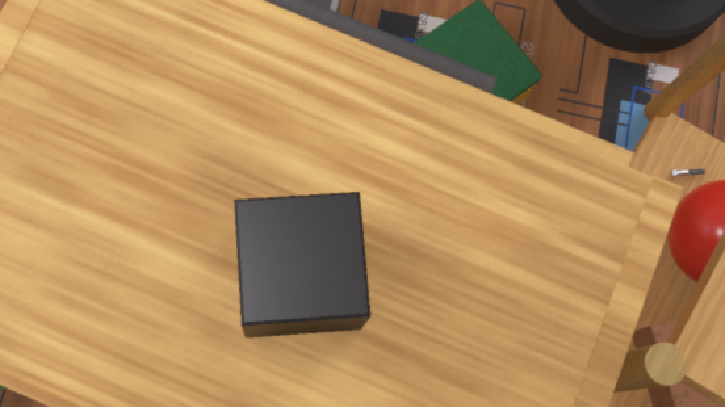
Report the depth value at the cube at pixel (301, 264).
Answer:
29.5 centimetres
Which is further off, the spot at (327, 126) or the spot at (645, 8)?
Answer:
the spot at (645, 8)
So how far away from us is the spot at (564, 103) in this picture?
Answer:
68.3 centimetres
Report the depth value at the spot at (464, 55).
Answer:
64.1 centimetres
Find the distance between the cube at pixel (301, 264) and the spot at (327, 126).
Answer:
7.0 centimetres
Of the spot at (635, 263) and the spot at (661, 395), which lies nearer to the camera?
Answer:
the spot at (635, 263)
